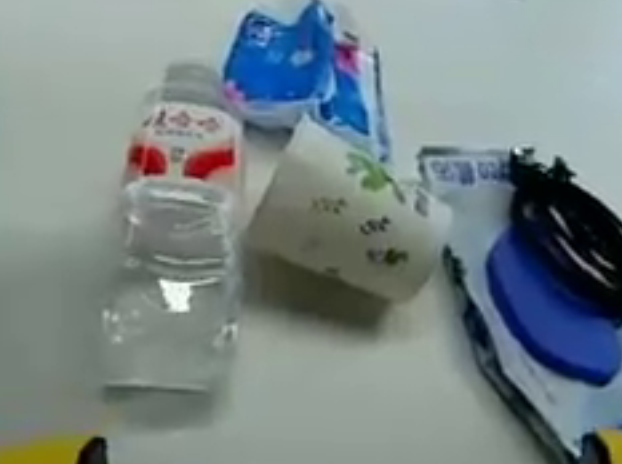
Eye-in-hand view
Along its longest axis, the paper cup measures 3.1 inches.
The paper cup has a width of 2.1 inches.
